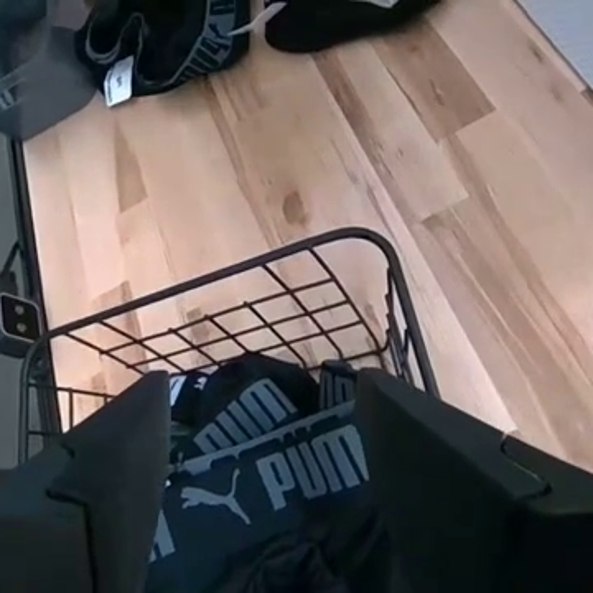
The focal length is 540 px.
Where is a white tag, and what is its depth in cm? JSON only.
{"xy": [117, 81], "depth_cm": 53.1}
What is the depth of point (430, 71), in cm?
39.0
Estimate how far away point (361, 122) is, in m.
0.404
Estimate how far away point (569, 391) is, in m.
0.288
